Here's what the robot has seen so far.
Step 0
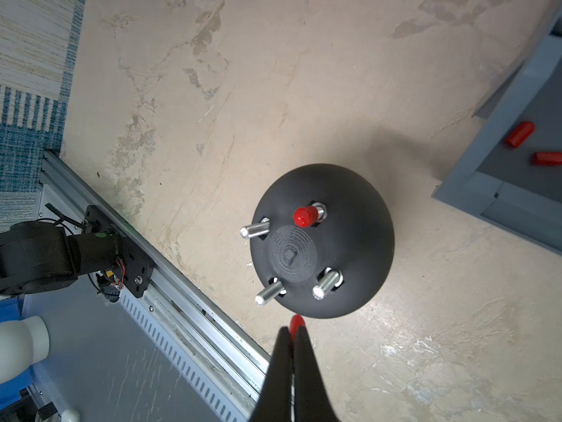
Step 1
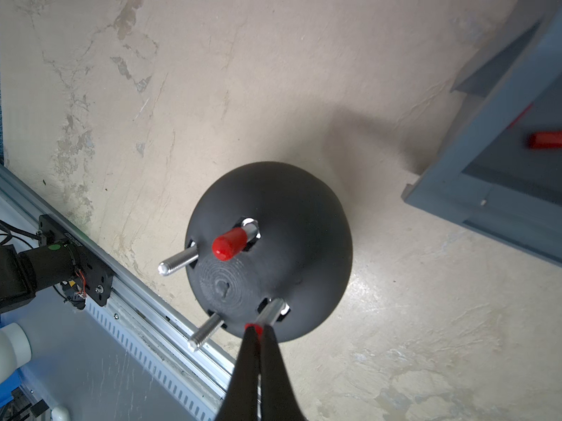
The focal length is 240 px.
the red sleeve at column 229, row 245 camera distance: 10 centimeters.
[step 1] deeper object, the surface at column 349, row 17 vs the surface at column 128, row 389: The surface at column 128, row 389.
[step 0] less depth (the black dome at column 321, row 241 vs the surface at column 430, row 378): The black dome at column 321, row 241.
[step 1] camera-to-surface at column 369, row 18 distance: 18 centimeters.
